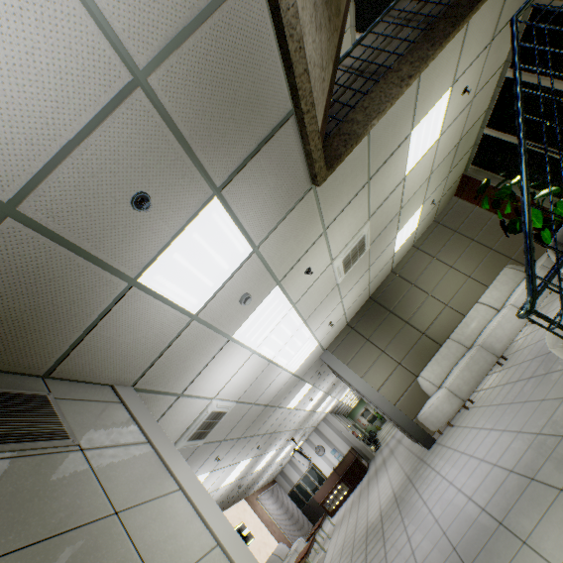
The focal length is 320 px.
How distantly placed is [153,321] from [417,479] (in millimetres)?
6406

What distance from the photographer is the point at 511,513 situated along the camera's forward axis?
288cm

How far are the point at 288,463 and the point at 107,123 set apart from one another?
814 inches

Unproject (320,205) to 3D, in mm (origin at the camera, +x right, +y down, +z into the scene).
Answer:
(483, -955, 4066)

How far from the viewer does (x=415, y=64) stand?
3.84m

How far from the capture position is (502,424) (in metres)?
4.61

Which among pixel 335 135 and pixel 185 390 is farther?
pixel 185 390

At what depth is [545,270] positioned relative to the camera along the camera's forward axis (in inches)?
296

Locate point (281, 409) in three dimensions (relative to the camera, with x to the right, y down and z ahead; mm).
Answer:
(-40, 3730, 9120)

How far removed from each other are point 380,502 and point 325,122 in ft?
28.8

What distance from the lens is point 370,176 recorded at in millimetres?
4666

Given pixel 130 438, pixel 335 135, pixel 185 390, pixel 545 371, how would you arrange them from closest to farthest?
pixel 130 438, pixel 335 135, pixel 185 390, pixel 545 371

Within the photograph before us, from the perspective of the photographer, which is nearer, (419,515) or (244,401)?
(419,515)

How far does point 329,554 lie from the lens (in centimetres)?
891

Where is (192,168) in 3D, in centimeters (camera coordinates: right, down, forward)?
(-66, -83, 233)

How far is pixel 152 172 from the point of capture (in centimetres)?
211

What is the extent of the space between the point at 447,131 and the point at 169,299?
5.87 m

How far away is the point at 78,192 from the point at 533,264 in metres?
3.33

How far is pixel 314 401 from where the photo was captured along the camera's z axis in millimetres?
12841

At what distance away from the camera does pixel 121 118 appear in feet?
5.86

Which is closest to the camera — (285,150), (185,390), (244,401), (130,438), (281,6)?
(281,6)

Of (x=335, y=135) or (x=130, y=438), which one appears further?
(x=335, y=135)

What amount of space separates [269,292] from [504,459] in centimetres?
343
